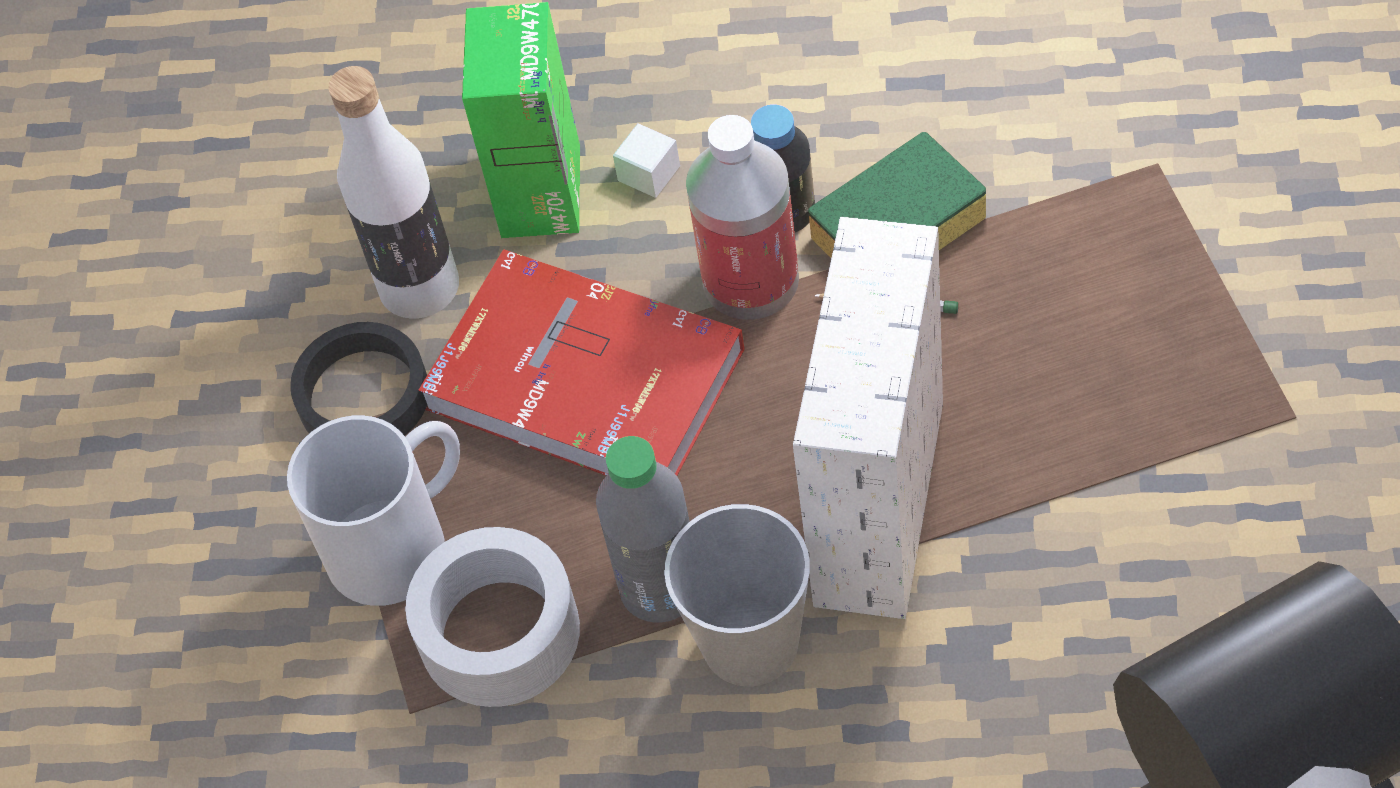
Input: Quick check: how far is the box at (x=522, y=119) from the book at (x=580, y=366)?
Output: 18 cm
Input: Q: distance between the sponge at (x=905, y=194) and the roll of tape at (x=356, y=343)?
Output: 41 cm
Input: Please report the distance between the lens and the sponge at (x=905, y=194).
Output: 178 cm
